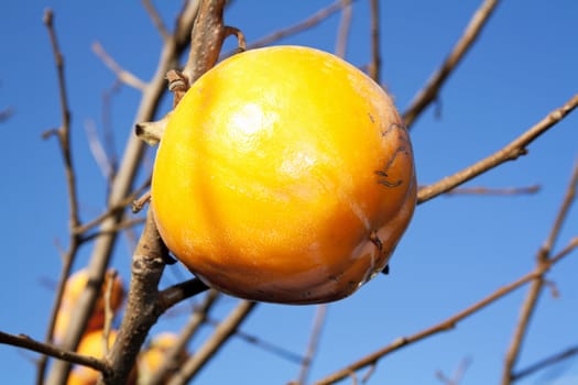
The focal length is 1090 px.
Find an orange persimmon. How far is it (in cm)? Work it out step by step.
Pixel: (284, 176)
Edge pixels: (152, 196), (412, 158)
Apparent span = √((412 - 152)² + (196 - 158)²) = 263 px
Physical span ≈ 7.3 cm
Depth = focal length × physical span / apparent span = 1090 × 7.3 / 263 = 30.3 cm
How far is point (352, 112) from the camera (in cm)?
30.2
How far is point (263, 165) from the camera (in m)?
0.29
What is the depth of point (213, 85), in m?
0.31
